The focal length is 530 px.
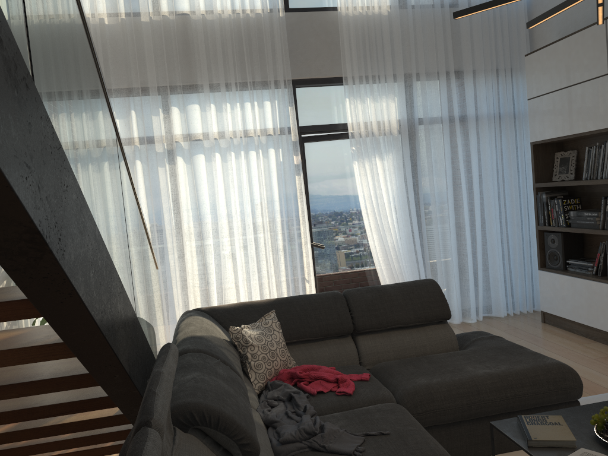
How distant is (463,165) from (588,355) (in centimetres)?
201

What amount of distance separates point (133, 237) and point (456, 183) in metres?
3.60

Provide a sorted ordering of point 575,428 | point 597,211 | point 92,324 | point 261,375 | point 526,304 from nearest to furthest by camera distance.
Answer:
point 92,324
point 575,428
point 261,375
point 597,211
point 526,304

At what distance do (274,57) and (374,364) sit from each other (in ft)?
9.75

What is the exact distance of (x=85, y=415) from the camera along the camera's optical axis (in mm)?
2329

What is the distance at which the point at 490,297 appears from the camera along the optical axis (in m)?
5.29

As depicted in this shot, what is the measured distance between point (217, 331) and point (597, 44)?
11.3 ft

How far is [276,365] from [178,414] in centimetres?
123

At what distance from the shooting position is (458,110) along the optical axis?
5.21 metres

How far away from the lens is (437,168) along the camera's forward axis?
5054 mm

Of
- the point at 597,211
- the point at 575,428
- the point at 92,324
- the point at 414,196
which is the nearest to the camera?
the point at 92,324

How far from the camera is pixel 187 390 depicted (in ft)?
6.04

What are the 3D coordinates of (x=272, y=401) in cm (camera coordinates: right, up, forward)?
(-15, -83, 251)

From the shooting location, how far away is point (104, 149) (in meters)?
1.85

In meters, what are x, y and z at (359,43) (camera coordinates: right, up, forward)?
(0.51, 1.69, 4.83)

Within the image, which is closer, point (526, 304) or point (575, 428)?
point (575, 428)

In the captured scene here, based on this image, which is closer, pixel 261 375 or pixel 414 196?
pixel 261 375

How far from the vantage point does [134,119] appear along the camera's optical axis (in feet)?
15.1

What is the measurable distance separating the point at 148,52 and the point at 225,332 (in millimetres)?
2712

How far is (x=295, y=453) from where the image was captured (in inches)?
81.3

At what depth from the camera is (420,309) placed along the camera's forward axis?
10.9ft

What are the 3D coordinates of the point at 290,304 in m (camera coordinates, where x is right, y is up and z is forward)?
(-0.09, -0.48, 3.29)

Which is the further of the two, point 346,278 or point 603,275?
point 346,278
